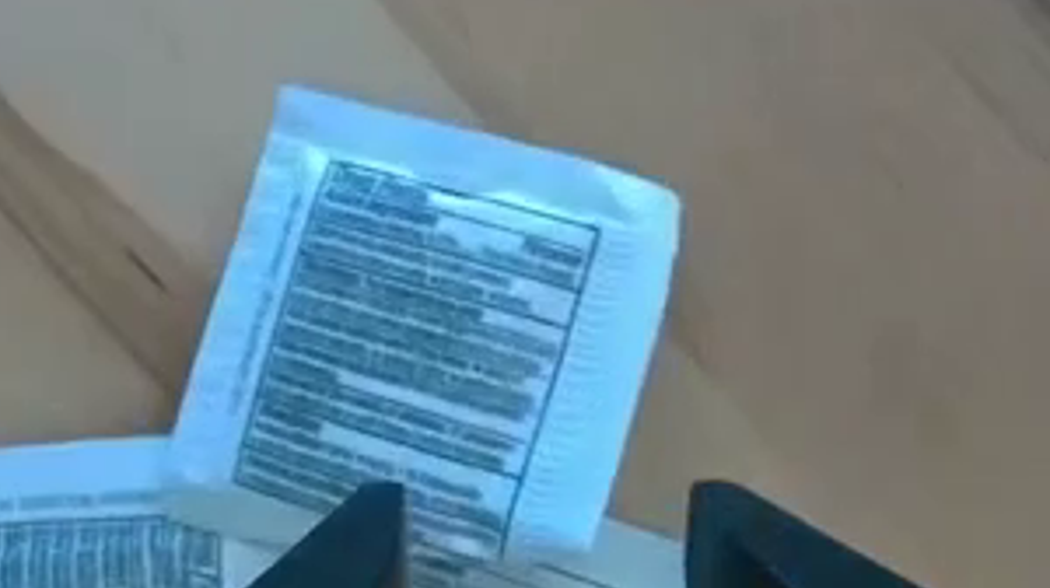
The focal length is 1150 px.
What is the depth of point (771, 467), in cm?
13.6
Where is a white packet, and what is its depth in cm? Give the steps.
Position in the image: (435, 323)
Edges: (219, 296), (631, 408)
Span in pixels = sqrt((631 - 219)^2 + (408 - 296)^2) = 427 px
Actual span: about 5.2 cm
Depth = focal length * actual span / span in pixels = 1150 * 5.2 / 427 = 14.0 cm
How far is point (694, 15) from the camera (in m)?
0.13
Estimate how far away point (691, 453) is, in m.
0.14
